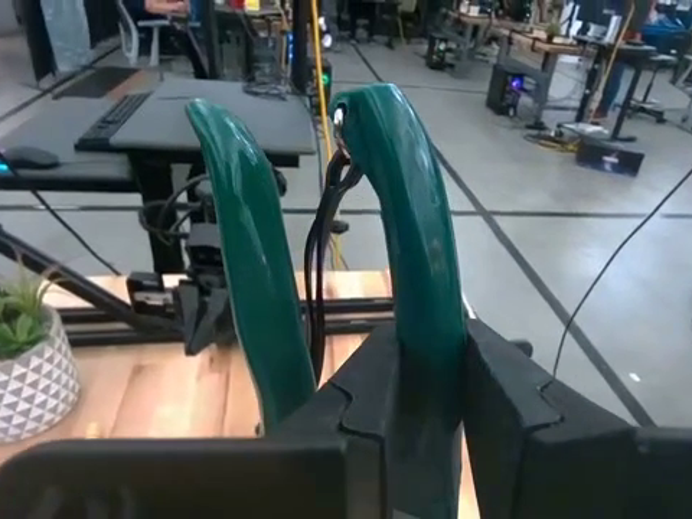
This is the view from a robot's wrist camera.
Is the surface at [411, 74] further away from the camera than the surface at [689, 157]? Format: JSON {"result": true}
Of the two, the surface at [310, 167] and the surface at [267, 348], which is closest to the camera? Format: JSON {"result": "surface at [267, 348]"}
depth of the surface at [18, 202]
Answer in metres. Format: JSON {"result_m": 2.86}
